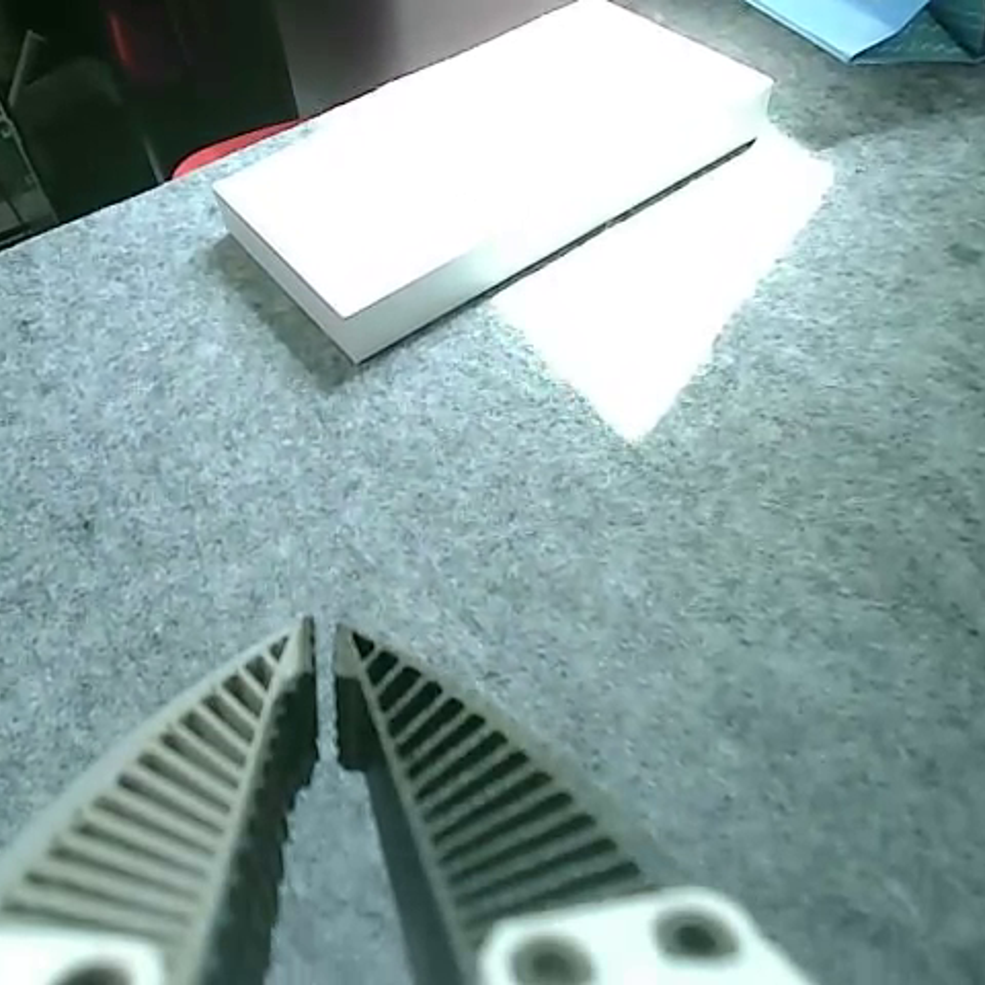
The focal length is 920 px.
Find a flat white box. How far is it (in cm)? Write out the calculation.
Pixel: (495, 154)
Endpoints: (271, 278), (692, 42)
Size in the image = √((692 − 271)² + (278 − 42)²) = 483 px
True size ≈ 19.0 cm
Depth = focal length × true size ÷ size in the image = 920 × 19.0 ÷ 483 = 36.2 cm
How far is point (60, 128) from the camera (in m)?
1.720
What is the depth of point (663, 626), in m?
0.239
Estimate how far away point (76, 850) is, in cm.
8.9
